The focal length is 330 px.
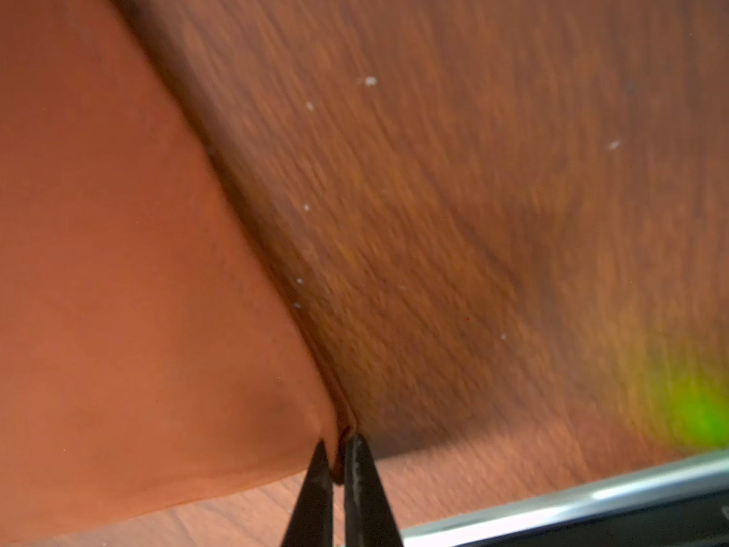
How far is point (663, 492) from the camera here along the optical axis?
0.097m

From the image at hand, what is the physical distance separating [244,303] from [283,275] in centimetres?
1.1

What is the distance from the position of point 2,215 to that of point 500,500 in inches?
5.66

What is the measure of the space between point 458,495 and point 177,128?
114mm

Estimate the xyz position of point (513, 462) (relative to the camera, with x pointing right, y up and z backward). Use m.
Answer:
(0.041, -0.049, -0.094)

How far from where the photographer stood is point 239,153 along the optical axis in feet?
0.193

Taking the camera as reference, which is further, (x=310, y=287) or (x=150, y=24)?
(x=310, y=287)

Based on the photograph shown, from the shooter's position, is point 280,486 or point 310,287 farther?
point 280,486

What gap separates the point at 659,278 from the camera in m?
0.070

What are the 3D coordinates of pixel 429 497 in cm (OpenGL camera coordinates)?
(1.9, -6.3, -10.1)

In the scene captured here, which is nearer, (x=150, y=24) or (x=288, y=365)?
(x=150, y=24)

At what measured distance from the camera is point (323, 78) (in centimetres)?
5.4

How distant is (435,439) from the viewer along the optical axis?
9.0 centimetres

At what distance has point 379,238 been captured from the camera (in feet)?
0.217

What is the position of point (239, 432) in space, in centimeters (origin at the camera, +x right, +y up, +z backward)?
(-3.5, -4.1, -9.0)

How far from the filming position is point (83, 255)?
0.069 metres

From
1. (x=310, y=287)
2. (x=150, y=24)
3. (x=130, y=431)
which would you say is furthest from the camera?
(x=130, y=431)

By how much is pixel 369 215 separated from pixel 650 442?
9.3 cm

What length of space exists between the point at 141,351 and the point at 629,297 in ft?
0.368

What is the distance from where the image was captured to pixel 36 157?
0.199 feet

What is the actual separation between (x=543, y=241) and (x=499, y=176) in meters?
0.016

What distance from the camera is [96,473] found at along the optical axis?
0.102 meters

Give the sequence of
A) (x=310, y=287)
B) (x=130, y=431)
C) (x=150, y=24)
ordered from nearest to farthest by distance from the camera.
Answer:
(x=150, y=24) → (x=310, y=287) → (x=130, y=431)
